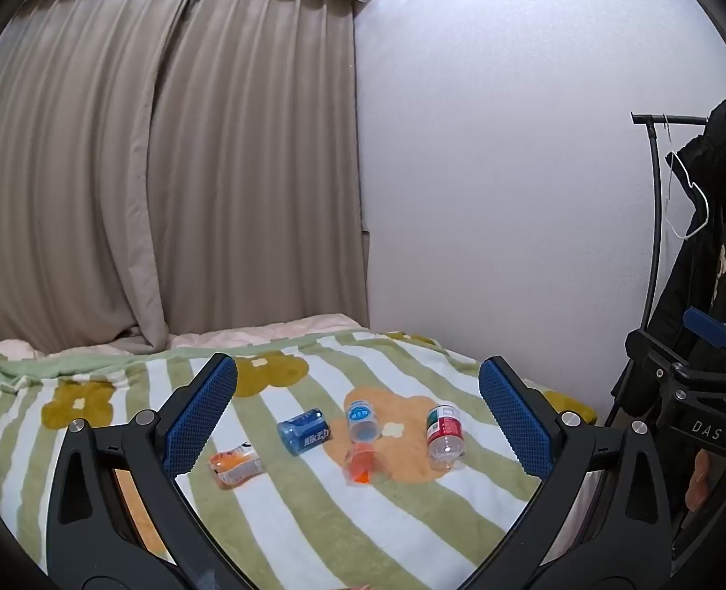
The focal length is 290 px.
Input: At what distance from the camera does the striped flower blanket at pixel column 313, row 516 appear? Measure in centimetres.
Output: It's roughly 30.4 centimetres from the lens.
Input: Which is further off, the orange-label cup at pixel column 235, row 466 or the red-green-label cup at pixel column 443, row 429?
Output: I think the red-green-label cup.
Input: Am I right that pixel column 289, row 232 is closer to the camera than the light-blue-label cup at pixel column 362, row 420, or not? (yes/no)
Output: no
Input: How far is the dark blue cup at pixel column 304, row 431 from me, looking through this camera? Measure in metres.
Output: Approximately 0.449 metres.
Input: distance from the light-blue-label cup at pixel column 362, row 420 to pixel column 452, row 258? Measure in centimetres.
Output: roughly 64.9 centimetres
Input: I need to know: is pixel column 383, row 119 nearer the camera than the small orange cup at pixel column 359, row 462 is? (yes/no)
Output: no
